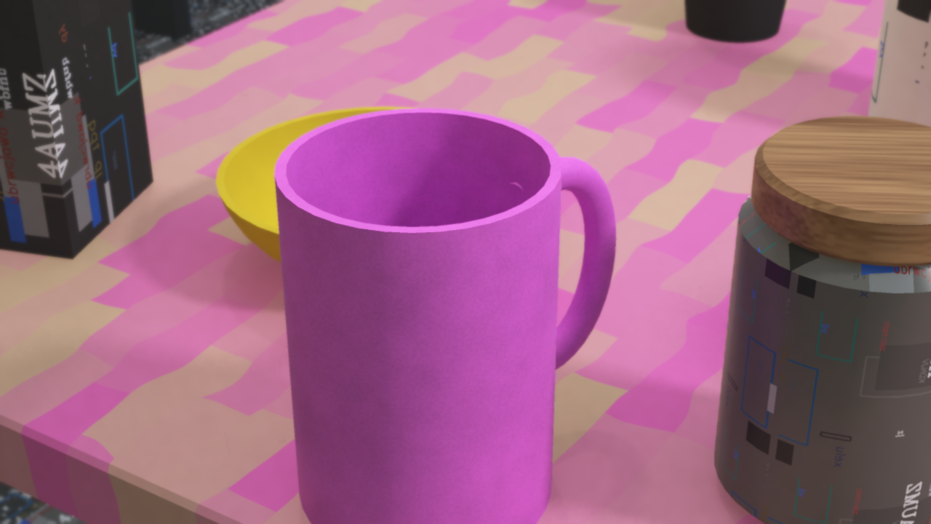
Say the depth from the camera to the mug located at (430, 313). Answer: About 14.2 inches.
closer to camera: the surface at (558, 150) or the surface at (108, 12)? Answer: The surface at (108, 12) is closest.
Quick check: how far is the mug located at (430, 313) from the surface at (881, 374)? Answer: Around 4.7 inches, point to point.
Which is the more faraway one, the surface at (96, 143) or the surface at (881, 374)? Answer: The surface at (96, 143), it's more distant.
